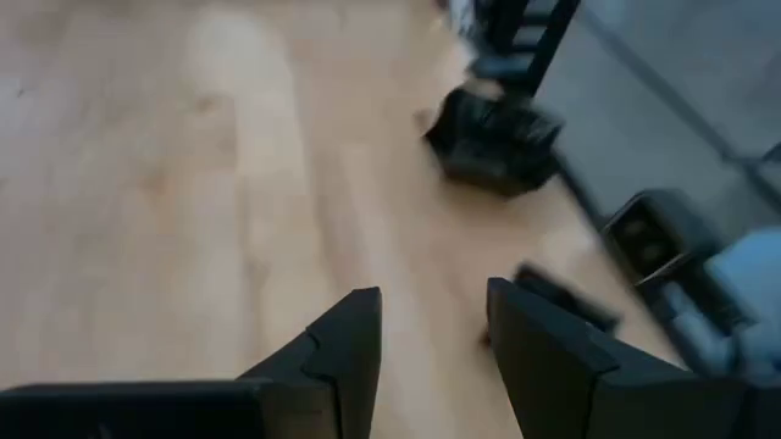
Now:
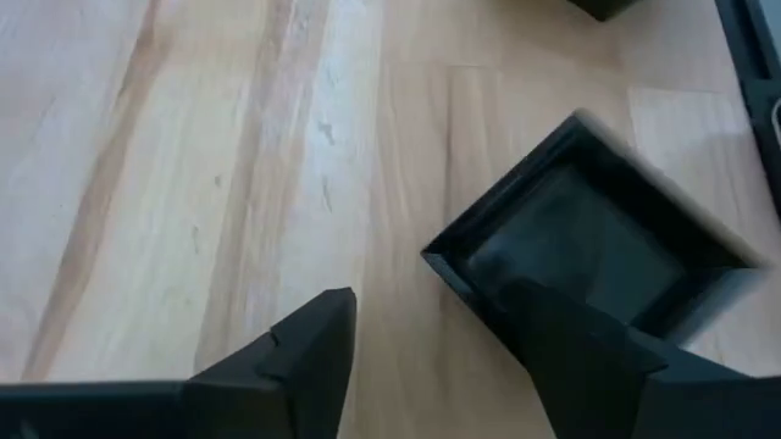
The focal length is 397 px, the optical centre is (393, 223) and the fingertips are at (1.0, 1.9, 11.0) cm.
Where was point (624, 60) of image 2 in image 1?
[528, 222]
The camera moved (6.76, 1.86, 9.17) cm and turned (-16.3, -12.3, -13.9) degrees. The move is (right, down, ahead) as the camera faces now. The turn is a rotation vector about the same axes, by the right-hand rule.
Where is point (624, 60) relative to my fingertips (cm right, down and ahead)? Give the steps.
Match in image 1: (528, 222)
Lens distortion: small
With the camera's turn undone = (528, 222) rotated by (16.3, 12.3, 13.9) degrees = (649, 150)
Disparity in y = 150 - 60 = 90 px
Pixels from centre = 150 - 223 = -73 px
Depth = (focal length * move down - pixels from centre * move ahead) / disparity = (397 * 1.86 - (-73) * 9.17) / 90 = (738.42 - (-669.41)) / 90 = 1407.83 / 90 = 15.6 cm
Right of the camera: about 9.1 cm
Down from the camera: about -6.6 cm
Offset = (right, down, depth) - fingertips = (9.1, -6.6, 15.6) - (1.0, 1.9, 11.0) = (8.1, -8.5, 4.6) cm
Is that point where the fingertips would close? no
